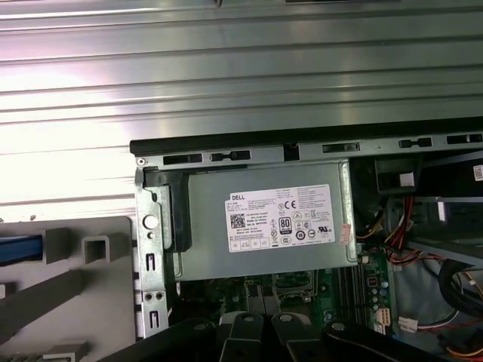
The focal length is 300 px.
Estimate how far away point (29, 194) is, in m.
0.370
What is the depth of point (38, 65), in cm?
37.8
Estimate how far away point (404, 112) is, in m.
0.388
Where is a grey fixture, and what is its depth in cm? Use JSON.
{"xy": [91, 295], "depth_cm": 35.9}
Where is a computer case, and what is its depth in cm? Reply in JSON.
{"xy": [152, 257], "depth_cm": 19.8}
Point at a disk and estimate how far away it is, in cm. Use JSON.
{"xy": [15, 250], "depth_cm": 28.8}
